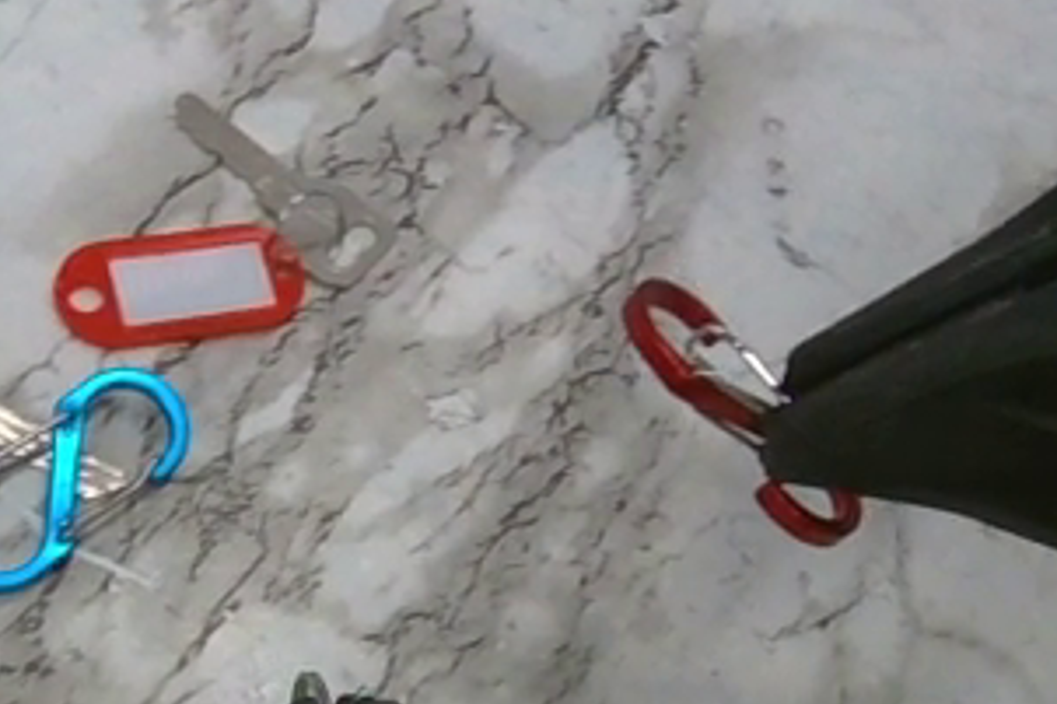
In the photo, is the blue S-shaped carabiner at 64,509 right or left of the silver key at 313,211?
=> left
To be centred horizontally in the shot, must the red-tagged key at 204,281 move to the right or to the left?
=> right
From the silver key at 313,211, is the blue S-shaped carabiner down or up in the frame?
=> down
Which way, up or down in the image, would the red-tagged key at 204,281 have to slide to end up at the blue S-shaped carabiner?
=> down
